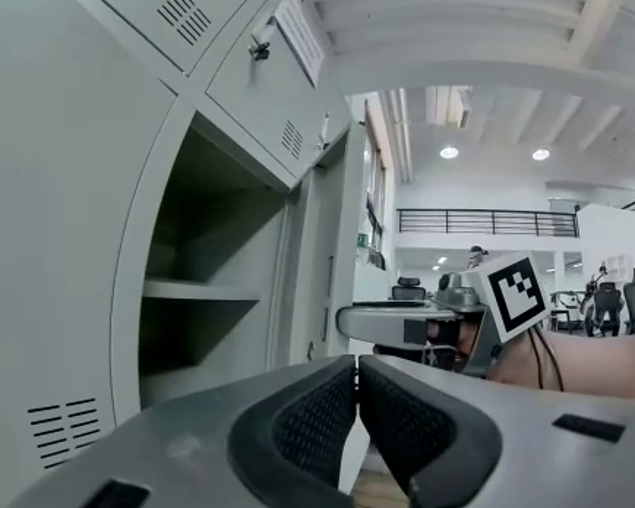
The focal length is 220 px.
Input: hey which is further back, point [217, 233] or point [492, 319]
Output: Point [217, 233].
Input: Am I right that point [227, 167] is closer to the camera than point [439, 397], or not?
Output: No.
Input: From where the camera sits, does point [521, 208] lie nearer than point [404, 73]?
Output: No.
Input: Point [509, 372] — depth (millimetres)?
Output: 156 mm.
